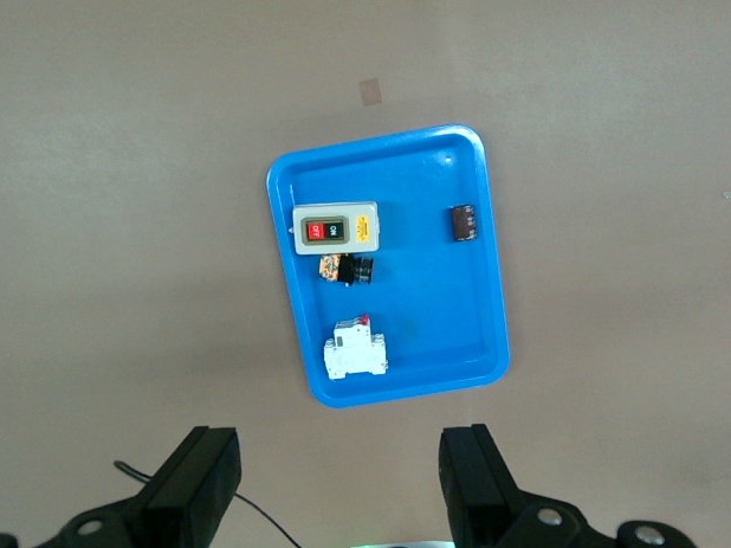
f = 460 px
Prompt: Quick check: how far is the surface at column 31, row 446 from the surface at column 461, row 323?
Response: That's roughly 64.1 centimeters.

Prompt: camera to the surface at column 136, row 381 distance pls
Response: That's 63.7 centimeters.

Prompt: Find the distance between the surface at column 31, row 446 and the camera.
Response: About 66.0 centimeters from the camera.

